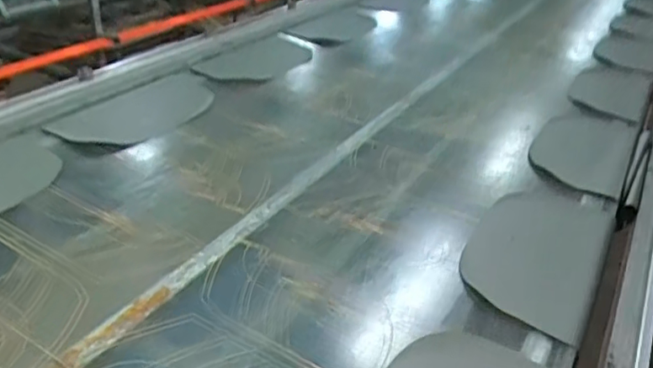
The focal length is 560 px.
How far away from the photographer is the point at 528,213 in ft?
3.756

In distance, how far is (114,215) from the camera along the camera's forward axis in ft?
3.260

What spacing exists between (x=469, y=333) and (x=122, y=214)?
2.062 feet

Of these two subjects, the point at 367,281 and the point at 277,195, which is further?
the point at 277,195

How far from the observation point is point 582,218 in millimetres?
1172

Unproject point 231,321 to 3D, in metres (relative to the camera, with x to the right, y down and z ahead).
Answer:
(-0.141, 0.204, 0.829)

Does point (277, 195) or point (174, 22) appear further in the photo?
point (174, 22)

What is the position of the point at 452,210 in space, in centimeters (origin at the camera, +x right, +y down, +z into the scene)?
(25.0, 5.4, 111.0)

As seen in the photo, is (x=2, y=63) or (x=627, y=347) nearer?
(x=627, y=347)

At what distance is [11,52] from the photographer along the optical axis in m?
2.334

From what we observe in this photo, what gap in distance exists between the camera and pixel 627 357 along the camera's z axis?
83.9 centimetres

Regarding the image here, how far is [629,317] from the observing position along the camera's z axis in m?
0.931

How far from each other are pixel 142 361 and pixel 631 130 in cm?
135.7

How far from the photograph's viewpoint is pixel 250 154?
1.162 metres

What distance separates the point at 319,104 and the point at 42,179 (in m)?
0.613

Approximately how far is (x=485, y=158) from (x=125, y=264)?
2.770 feet

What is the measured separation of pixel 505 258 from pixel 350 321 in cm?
46.9

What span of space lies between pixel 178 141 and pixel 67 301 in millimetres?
469

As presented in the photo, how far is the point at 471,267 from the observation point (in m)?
1.192

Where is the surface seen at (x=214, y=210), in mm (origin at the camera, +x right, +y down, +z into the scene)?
(-211, 49, 1046)

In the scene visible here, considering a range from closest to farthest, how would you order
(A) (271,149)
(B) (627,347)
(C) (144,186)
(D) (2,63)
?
(B) (627,347), (C) (144,186), (A) (271,149), (D) (2,63)

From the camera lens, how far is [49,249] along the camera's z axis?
901mm

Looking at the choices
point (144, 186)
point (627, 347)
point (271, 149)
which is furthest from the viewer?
point (271, 149)
